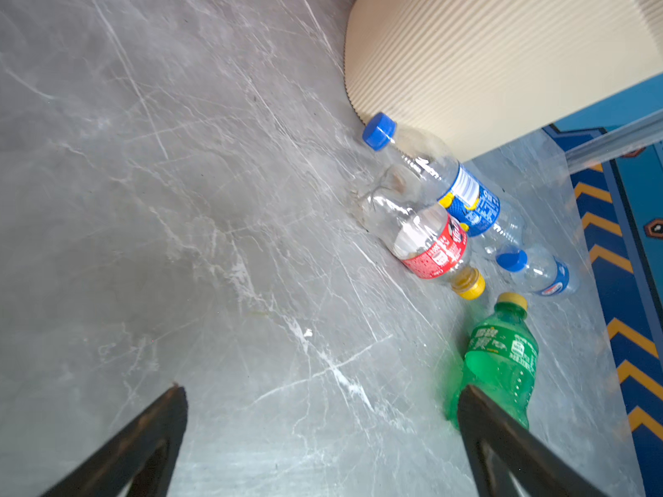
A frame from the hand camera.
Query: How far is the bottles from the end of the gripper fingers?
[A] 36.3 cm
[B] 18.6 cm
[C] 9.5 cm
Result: B
